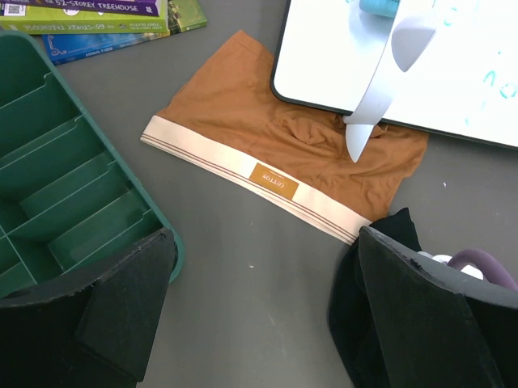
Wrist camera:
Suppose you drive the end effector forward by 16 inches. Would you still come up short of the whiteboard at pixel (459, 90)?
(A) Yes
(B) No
B
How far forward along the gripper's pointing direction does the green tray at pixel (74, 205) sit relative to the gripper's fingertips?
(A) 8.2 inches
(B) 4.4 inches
B
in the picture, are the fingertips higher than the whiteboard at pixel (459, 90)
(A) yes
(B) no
B
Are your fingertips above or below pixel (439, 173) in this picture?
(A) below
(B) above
A
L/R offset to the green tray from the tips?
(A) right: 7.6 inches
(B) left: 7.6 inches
B
